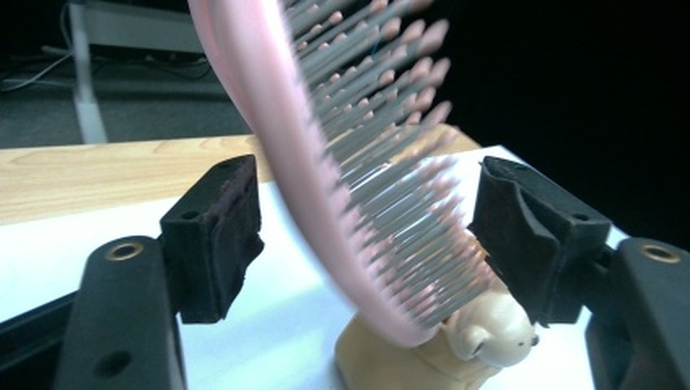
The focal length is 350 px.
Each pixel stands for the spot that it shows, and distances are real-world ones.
The Euclidean distance from the spot at (100, 257) to the spot at (15, 160) measures 0.261 m.
From where the picture was taken, the spot at (147, 80) is about 1.636 m away.
In terms of distance to the camera, between the spot at (606, 91) and the spot at (187, 98) the larger belongs to the spot at (187, 98).
The spot at (15, 160) sits 0.248 m from the camera.
